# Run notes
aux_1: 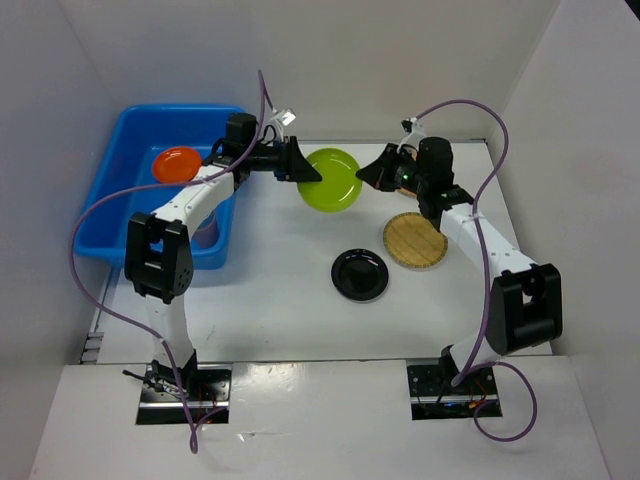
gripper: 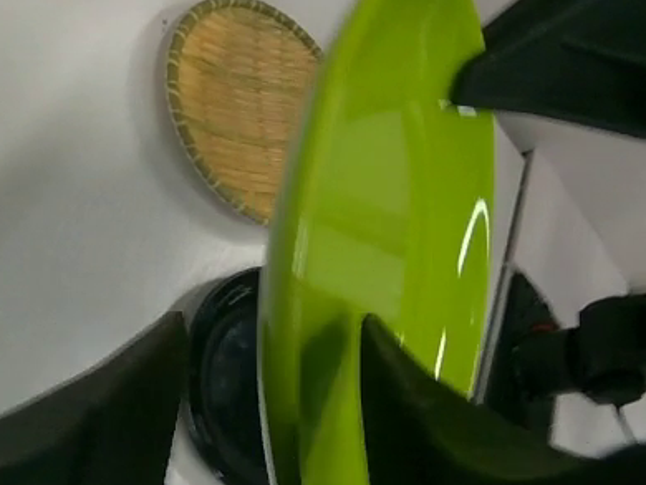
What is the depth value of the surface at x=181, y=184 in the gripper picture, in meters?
0.42 metres
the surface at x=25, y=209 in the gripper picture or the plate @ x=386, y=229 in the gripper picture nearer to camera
the plate @ x=386, y=229 in the gripper picture
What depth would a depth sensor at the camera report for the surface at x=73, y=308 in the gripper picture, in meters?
0.34 metres
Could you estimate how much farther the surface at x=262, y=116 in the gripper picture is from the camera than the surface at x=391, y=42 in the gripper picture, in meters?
0.31 metres
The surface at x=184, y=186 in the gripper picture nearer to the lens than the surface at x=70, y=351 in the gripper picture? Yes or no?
no
